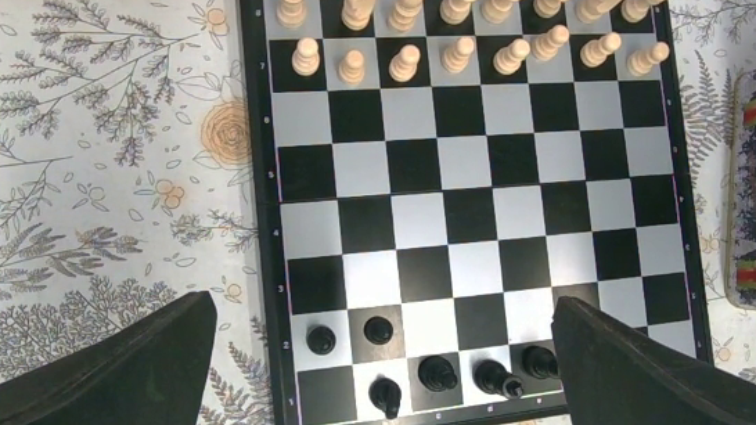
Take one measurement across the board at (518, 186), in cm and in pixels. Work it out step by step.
Physical size ~ 27.6 cm
Opposite edges: (258, 211), (686, 171)
Apparent size = sqrt((686 - 258)**2 + (211 - 171)**2) = 430 px
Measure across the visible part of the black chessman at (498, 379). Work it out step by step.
Physical size ~ 2.8 cm
Opposite edges: (476, 371), (522, 389)
Apparent size = sqrt((522 - 476)**2 + (389 - 371)**2) = 49 px
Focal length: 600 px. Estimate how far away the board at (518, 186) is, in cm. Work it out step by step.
Distance from the camera = focal length * physical size / apparent size = 600 * 27.6 / 430 = 38.5 cm
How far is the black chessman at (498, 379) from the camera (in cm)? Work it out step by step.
Distance from the camera = focal length * physical size / apparent size = 600 * 2.8 / 49 = 34.3 cm
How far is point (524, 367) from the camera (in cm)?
35.8
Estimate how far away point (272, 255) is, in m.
0.336
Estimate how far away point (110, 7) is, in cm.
34.3
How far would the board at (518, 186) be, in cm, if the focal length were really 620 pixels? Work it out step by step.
Distance from the camera = focal length * physical size / apparent size = 620 * 27.6 / 430 = 39.8 cm
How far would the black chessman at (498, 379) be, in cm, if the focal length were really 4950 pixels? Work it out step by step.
Distance from the camera = focal length * physical size / apparent size = 4950 * 2.8 / 49 = 282.9 cm
